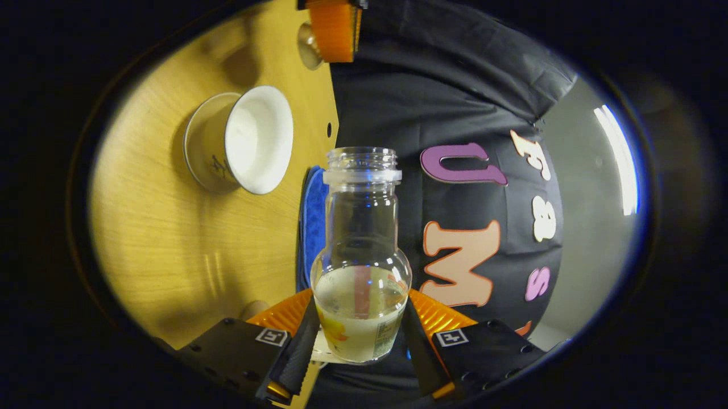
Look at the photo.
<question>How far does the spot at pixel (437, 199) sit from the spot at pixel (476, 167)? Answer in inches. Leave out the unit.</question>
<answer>9.9</answer>
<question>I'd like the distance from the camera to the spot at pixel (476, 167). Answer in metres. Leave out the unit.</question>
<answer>0.613</answer>
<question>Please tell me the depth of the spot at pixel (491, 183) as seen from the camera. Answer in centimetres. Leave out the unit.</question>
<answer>60.0</answer>
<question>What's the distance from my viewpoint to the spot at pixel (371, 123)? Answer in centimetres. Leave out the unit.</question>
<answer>69.6</answer>
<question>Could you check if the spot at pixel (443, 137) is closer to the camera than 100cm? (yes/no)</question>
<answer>yes</answer>
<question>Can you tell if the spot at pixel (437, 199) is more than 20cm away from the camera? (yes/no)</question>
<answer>yes</answer>
